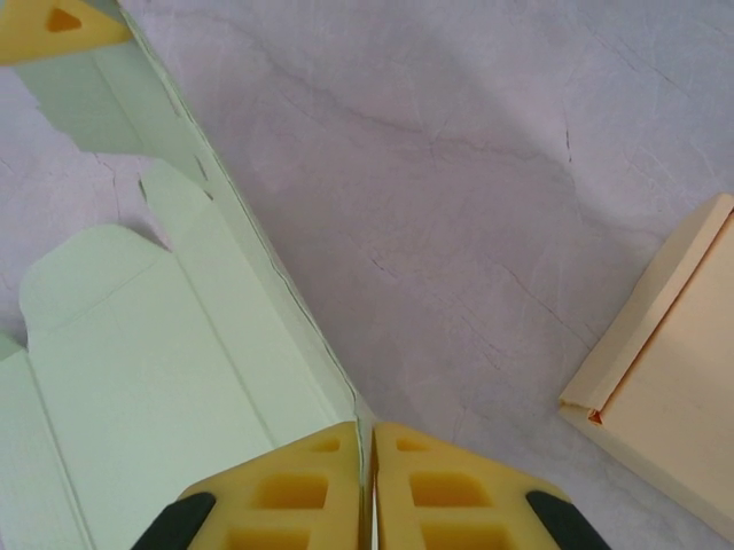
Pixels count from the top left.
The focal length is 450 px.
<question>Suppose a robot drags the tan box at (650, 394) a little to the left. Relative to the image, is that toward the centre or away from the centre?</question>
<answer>toward the centre</answer>
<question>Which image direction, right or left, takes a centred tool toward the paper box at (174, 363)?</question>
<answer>left</answer>
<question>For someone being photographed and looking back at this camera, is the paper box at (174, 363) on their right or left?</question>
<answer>right</answer>
